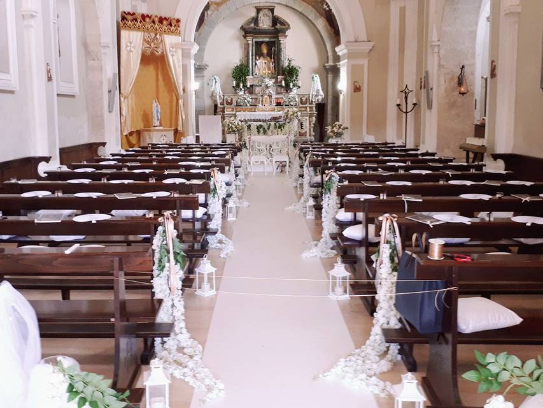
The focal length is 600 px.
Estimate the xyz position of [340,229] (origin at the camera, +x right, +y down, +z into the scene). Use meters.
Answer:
(0.72, 0.26, 6.22)

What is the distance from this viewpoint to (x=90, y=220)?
3.91m

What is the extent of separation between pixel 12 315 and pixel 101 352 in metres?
1.38

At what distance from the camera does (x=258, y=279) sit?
546 centimetres

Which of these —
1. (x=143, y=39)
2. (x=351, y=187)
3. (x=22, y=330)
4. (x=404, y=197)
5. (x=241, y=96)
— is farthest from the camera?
(x=241, y=96)

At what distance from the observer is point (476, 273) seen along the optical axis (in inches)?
111

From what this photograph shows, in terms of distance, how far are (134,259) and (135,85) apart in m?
12.2

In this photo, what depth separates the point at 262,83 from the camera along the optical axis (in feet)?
69.8

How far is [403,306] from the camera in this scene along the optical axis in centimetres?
324

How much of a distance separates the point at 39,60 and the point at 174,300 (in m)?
5.65

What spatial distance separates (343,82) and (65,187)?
1234 cm

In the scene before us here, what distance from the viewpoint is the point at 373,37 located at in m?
16.4

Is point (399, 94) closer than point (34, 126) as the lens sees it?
No

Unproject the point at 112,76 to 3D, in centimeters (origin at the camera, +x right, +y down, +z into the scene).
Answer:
(-319, -255, 1197)

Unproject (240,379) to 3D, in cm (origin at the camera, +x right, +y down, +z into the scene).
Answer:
(-18, 101, 345)

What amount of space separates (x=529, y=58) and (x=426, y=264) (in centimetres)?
634

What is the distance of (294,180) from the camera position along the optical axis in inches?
476

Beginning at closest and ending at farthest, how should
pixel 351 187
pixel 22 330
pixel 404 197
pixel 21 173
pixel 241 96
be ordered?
pixel 22 330 < pixel 404 197 < pixel 351 187 < pixel 21 173 < pixel 241 96

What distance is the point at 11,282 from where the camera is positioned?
13.1ft

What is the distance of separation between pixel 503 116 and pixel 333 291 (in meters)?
5.06

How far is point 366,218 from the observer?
4.77 meters

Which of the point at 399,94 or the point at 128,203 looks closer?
the point at 128,203

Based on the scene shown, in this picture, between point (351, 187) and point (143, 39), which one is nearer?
point (351, 187)
